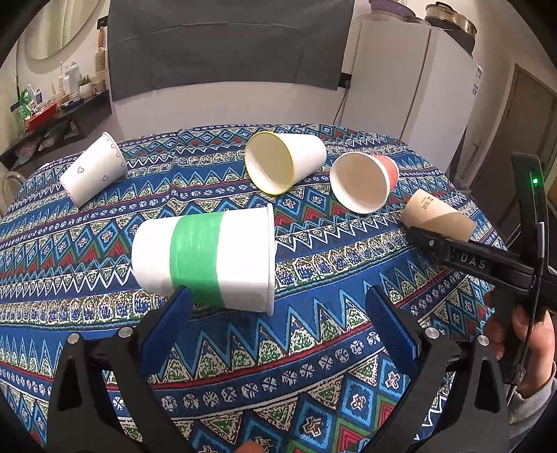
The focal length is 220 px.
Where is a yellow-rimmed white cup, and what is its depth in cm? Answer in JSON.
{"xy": [279, 161], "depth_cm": 22.8}
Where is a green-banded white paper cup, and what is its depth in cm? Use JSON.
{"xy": [221, 255], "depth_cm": 11.1}
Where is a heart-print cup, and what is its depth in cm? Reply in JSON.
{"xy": [101, 164], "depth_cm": 19.3}
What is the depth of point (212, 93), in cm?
83.3
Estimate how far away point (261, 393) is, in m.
0.110
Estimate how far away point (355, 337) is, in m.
0.145
